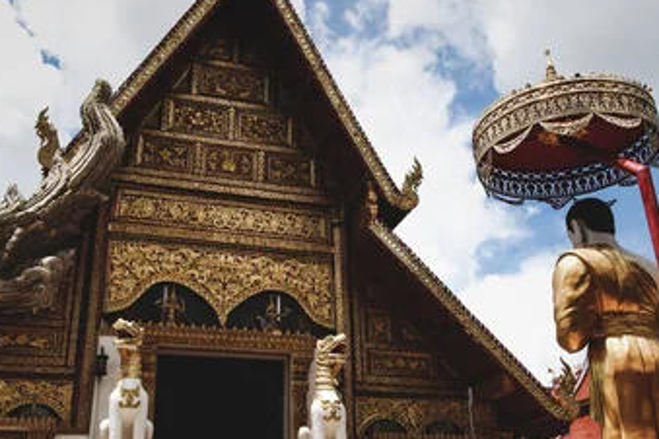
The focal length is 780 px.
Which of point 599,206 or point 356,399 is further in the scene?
point 356,399

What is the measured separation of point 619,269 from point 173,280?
429cm

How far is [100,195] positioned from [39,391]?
1.59 metres

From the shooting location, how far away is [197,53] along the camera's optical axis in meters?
7.53

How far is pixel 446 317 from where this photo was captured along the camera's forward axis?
661 centimetres

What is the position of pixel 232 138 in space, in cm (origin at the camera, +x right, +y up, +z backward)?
(-90, 75, -725)

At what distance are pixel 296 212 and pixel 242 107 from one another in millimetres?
1173

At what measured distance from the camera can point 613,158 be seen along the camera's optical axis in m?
2.90

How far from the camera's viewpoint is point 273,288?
669cm

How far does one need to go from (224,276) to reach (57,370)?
60.0 inches

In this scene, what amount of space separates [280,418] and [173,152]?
2.62 metres

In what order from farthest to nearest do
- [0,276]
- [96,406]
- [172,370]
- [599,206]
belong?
1. [172,370]
2. [96,406]
3. [0,276]
4. [599,206]

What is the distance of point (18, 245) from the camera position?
481 cm

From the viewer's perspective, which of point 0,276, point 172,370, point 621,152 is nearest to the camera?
point 621,152

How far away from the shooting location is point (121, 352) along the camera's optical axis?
5.48 meters

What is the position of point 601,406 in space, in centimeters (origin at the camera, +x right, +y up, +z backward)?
(96, -66, -276)

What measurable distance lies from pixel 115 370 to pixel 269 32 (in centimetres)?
360

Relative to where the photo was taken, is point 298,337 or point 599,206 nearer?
point 599,206

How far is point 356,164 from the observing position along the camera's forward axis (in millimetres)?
7102

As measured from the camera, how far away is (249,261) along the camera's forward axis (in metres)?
6.74

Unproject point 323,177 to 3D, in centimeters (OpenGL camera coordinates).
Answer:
(-6, 40, -745)

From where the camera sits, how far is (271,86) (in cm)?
769

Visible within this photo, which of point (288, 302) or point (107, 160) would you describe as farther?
point (288, 302)
